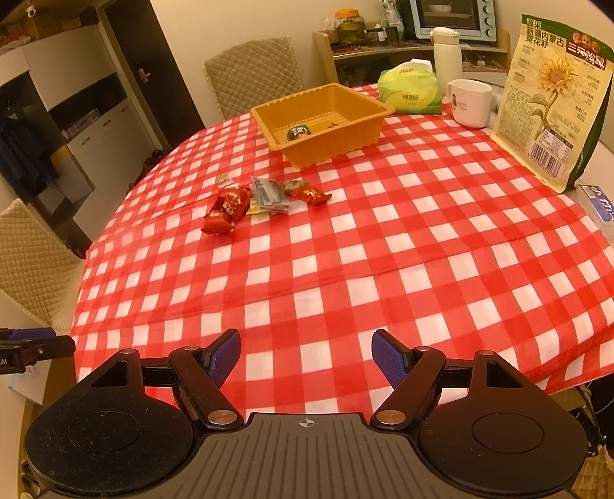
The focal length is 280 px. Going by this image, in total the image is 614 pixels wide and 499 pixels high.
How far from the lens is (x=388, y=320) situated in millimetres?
257

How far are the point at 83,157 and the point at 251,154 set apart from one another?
2.240 m

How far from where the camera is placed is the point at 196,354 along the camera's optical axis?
3.63 inches

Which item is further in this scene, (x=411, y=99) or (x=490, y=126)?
(x=411, y=99)

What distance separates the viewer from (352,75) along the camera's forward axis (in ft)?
4.189

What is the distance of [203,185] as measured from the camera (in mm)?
524

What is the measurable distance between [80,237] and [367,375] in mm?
2462

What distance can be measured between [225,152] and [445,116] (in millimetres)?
489

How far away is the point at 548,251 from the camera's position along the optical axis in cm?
24.6

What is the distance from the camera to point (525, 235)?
10.50 inches

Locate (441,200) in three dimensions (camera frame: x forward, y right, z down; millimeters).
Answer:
(340, 177, -85)

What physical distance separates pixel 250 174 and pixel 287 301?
0.300 m

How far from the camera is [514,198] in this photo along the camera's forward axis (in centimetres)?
31.1

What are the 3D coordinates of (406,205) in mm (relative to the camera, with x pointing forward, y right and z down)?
(351, 129, -78)

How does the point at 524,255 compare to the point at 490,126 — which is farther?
the point at 490,126

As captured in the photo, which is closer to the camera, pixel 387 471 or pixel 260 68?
pixel 387 471

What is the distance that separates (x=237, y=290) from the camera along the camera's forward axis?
324 mm

